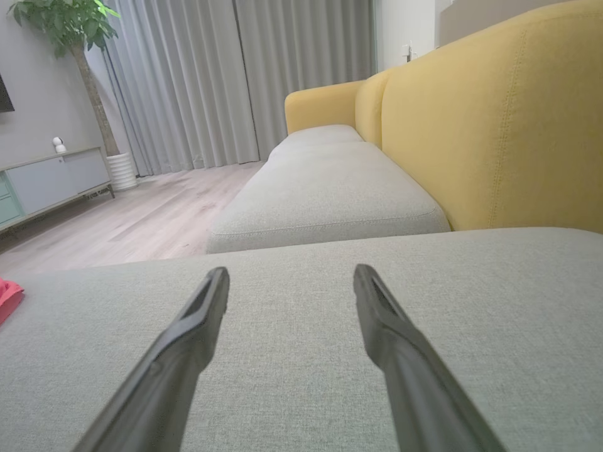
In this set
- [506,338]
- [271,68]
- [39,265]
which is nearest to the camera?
[506,338]

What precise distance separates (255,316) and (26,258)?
2.111 meters

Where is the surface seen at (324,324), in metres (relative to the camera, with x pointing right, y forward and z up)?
(0.022, 0.287, -0.093)

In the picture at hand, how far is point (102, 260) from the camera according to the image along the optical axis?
5.014 feet

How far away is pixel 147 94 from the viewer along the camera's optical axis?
12.138 ft

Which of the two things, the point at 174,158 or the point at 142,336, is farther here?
the point at 174,158

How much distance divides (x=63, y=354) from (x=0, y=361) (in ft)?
0.257

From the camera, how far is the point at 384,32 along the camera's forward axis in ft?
9.522

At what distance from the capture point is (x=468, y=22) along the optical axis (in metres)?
1.319

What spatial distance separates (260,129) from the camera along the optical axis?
3830 millimetres

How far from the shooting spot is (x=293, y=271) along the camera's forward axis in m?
0.392

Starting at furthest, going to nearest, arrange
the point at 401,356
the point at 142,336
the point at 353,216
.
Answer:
1. the point at 353,216
2. the point at 142,336
3. the point at 401,356

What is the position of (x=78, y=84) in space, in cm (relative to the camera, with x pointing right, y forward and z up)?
(-228.3, 313.0, 145.8)

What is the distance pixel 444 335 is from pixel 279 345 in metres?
0.143

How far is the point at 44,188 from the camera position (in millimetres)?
2240

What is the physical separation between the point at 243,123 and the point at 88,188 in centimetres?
186.3

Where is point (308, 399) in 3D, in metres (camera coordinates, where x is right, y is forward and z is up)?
(0.005, 0.217, -0.127)

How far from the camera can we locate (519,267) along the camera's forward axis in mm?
353

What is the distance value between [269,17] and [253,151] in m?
1.402

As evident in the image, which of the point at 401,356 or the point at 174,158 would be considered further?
the point at 174,158

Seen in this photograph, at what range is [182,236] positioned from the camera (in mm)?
1718

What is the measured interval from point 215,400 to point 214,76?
397.3 centimetres
